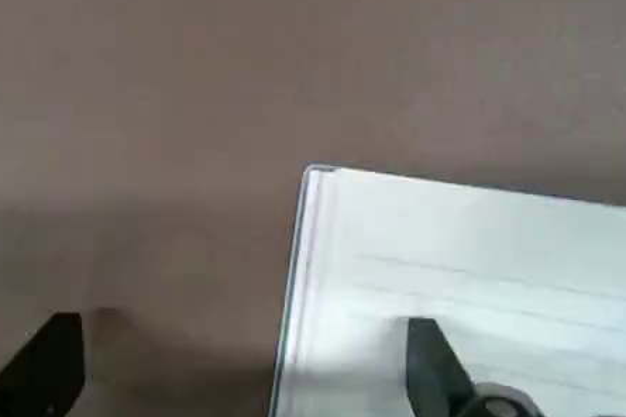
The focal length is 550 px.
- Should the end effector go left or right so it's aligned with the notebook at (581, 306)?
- From the hand's current position, the notebook at (581, 306) is to the right.
